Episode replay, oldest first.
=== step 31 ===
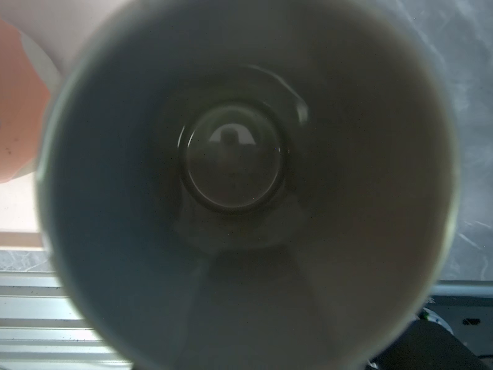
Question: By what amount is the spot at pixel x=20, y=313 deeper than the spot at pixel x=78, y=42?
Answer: ~42 mm

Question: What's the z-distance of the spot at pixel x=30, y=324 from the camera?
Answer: ~168 mm

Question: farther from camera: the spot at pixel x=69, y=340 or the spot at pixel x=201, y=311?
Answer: the spot at pixel x=69, y=340

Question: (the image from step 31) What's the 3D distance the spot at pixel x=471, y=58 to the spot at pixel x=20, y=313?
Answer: ~395 mm

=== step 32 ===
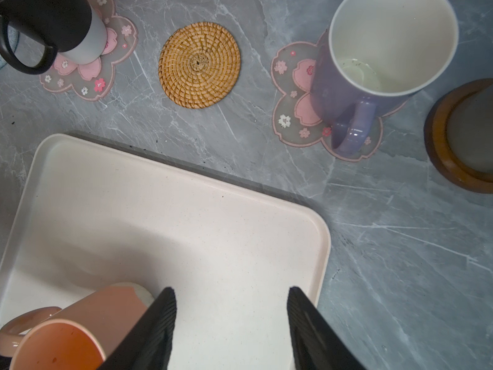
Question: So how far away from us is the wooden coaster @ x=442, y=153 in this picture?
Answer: ~225 mm

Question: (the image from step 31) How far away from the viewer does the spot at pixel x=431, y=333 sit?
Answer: ~160 mm

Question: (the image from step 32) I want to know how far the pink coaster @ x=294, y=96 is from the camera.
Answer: ~246 mm

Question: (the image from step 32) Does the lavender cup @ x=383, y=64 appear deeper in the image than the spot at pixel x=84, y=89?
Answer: no

